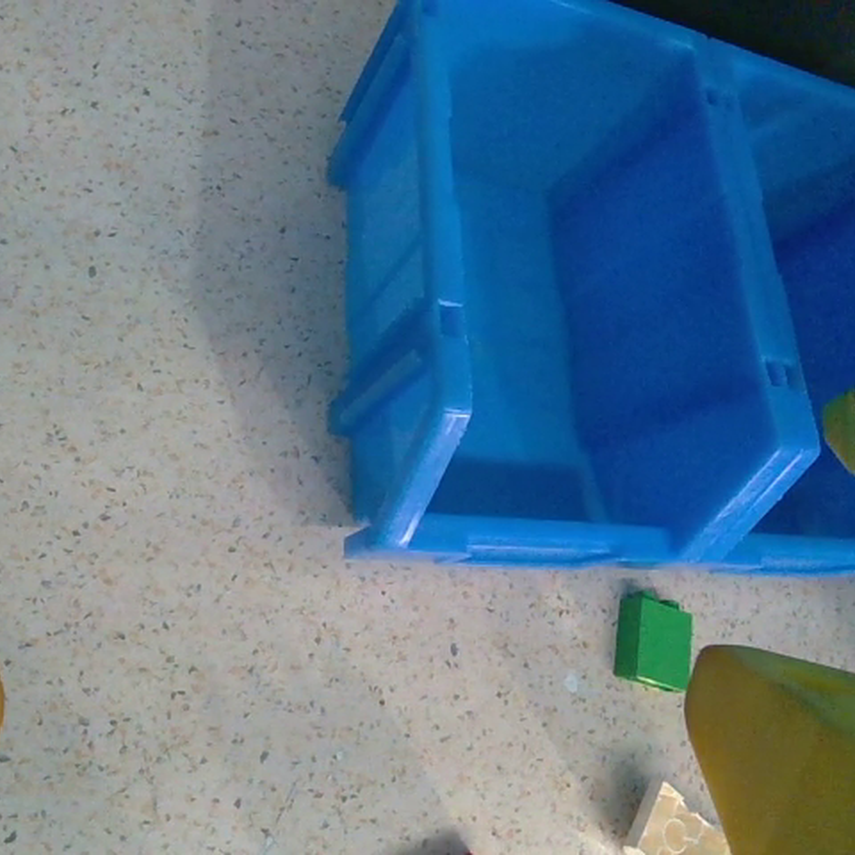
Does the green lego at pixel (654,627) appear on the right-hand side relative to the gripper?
Yes.
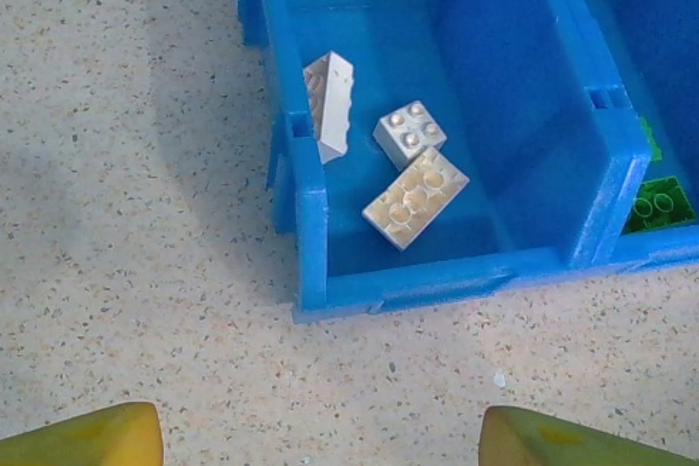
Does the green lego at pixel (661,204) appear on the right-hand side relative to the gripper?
Yes.
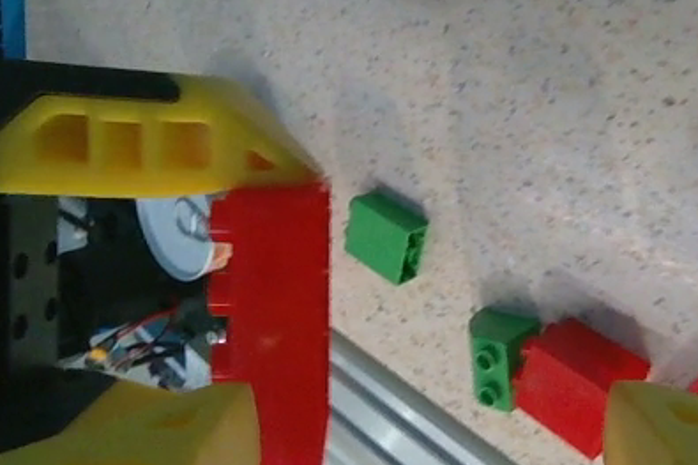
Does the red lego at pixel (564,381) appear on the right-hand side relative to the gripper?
Yes.
